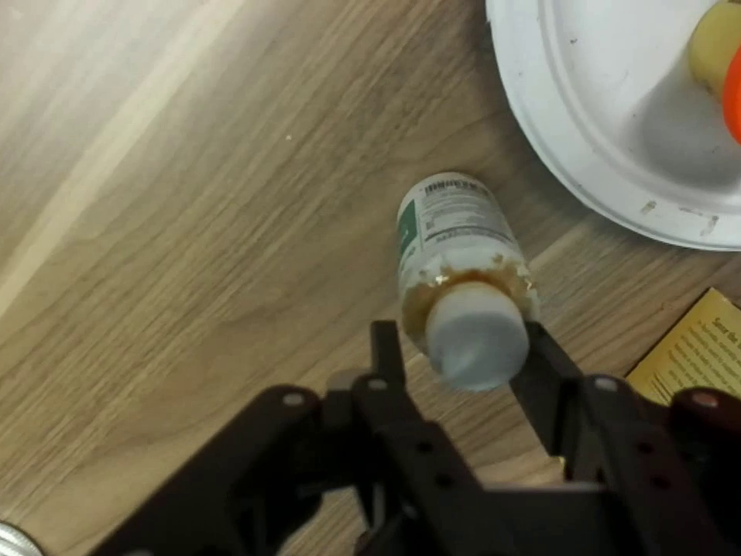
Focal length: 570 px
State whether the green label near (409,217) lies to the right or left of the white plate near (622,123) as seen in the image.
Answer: left
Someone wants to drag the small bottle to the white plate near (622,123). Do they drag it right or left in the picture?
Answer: right
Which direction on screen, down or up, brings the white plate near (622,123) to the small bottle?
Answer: down
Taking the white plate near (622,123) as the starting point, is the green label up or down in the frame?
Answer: down
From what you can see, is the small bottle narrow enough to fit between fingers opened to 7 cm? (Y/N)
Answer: Y
